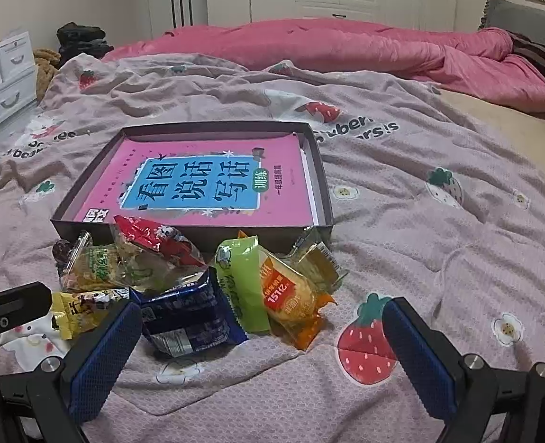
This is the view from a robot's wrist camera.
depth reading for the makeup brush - not in frame
blue pack pixel - (192, 317)
